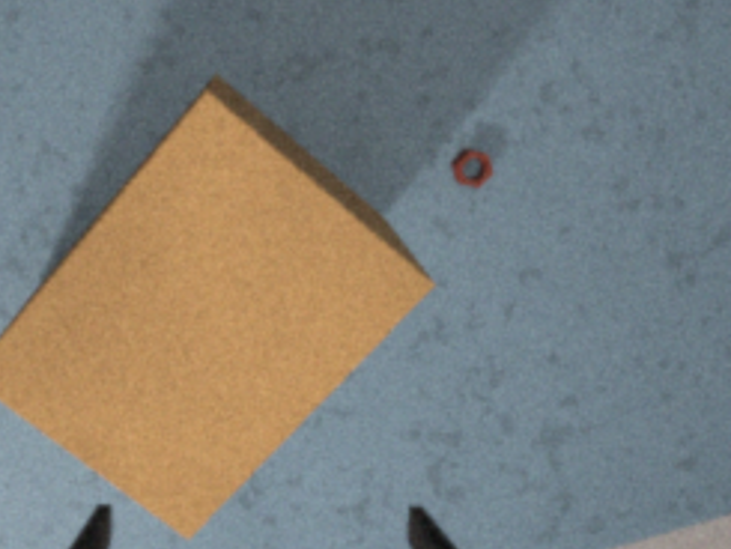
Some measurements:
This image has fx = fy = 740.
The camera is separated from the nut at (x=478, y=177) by 360 millimeters.
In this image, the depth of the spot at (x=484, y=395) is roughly 405 millimeters.
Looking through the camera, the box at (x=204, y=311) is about 262 millimeters away.
